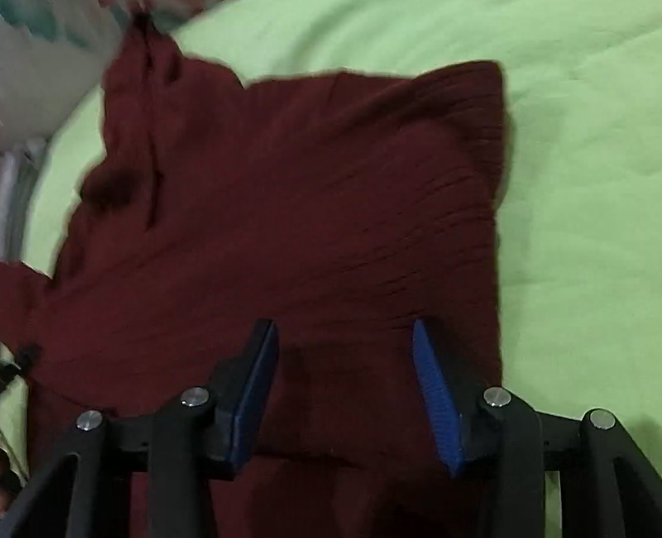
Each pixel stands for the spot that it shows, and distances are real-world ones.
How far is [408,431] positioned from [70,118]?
65.0 centimetres

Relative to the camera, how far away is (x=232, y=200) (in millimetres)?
187

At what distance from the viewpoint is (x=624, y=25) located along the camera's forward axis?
3.93 inches

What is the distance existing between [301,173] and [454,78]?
0.08 metres

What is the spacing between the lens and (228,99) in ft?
0.78

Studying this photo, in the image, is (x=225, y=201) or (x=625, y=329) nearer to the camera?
(x=625, y=329)

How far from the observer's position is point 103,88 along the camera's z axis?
1.122ft

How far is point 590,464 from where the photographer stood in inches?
2.16

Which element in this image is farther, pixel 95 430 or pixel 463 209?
pixel 463 209

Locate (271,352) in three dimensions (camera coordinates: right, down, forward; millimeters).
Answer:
(-18, 25, 109)

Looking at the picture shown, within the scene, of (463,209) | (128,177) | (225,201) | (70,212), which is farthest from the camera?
(70,212)

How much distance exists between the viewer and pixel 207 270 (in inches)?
7.19

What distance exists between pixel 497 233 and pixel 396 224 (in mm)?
37

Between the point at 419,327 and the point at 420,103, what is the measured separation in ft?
0.29

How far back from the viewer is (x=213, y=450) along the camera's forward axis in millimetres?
68

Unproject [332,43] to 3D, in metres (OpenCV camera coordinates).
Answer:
(0.000, -0.141, 0.202)

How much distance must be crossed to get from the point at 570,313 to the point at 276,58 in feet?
0.78

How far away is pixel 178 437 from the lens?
6.6 cm

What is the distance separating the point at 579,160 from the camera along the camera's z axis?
0.10 m

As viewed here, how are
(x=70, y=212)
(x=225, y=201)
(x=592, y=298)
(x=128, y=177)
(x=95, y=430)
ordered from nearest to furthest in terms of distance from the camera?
(x=95, y=430) < (x=592, y=298) < (x=225, y=201) < (x=128, y=177) < (x=70, y=212)

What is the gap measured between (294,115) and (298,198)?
5.9 centimetres

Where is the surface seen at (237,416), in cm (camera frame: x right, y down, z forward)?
(-2.1, 3.3, 7.6)

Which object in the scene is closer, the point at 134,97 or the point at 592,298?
the point at 592,298
